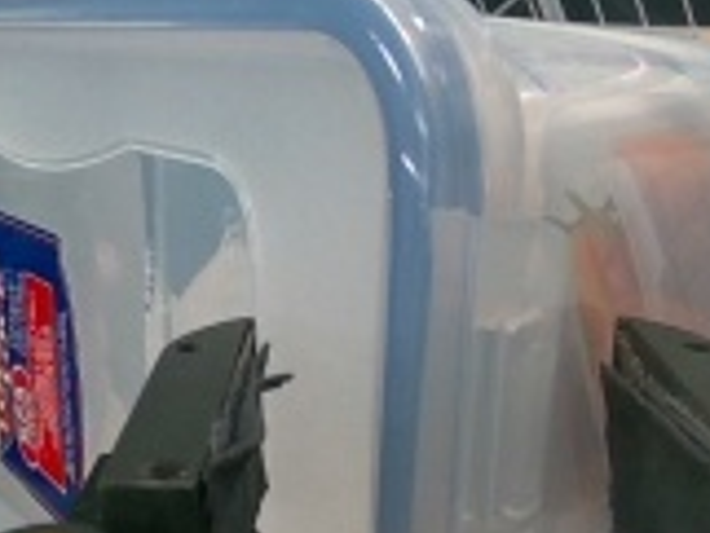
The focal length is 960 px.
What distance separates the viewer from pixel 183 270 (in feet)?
0.483

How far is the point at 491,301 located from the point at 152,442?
33 millimetres

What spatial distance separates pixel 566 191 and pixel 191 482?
46 mm

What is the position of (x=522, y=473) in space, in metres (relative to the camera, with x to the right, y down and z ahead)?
(0.017, 0.021, 0.093)

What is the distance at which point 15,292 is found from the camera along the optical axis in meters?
0.210

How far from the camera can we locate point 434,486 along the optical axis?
0.294 feet

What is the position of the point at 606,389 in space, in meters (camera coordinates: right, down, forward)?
(0.025, 0.013, 0.096)

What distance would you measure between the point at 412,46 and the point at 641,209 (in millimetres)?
31

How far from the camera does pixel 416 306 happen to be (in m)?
0.088

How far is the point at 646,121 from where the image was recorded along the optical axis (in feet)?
0.328

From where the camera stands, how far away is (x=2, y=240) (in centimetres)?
21.4

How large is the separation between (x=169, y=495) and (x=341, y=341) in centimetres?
3.4

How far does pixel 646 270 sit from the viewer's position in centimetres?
10.3

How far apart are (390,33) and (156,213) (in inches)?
3.08

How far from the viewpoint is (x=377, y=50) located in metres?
0.090

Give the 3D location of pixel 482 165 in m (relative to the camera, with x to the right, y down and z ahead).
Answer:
(0.011, -0.009, 0.086)

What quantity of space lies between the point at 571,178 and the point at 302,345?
3.6 cm

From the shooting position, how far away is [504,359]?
90 millimetres
